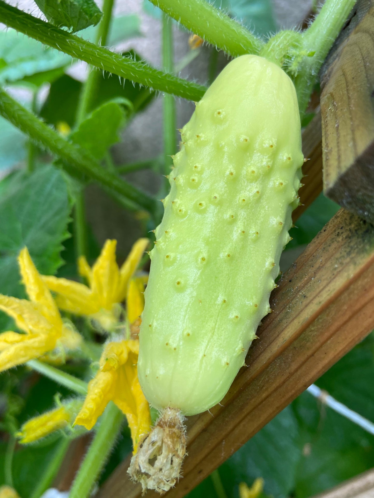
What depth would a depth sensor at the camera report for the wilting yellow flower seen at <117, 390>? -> Around 17.1 cm.
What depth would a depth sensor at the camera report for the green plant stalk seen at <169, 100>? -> Around 25.7 cm.
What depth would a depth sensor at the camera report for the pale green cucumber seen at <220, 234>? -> Around 14.7 cm.
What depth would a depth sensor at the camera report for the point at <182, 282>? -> Around 14.5 cm.
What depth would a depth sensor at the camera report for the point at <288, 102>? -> Around 15.2 cm.
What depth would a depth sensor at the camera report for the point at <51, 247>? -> Around 23.1 cm.
